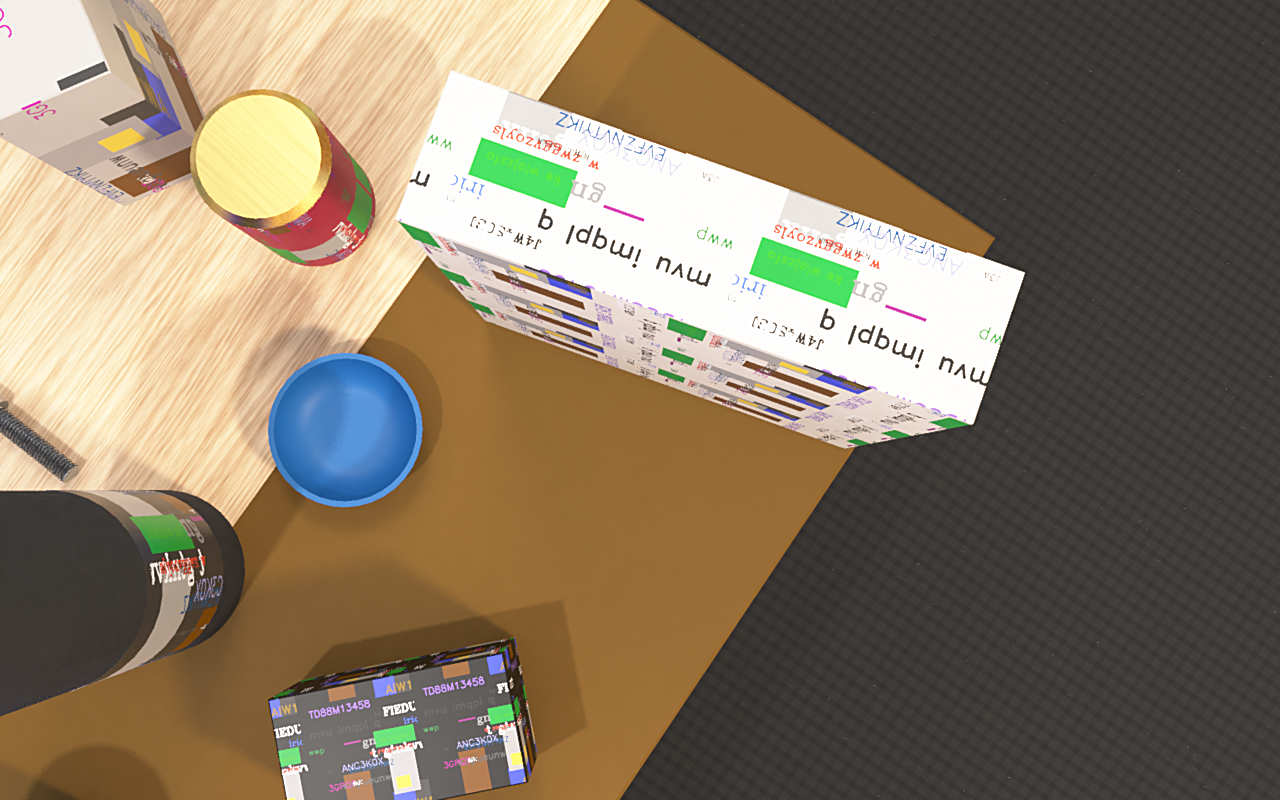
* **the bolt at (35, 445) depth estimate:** 75.6 cm.
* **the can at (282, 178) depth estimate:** 65.6 cm.
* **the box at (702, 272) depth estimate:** 48.2 cm.
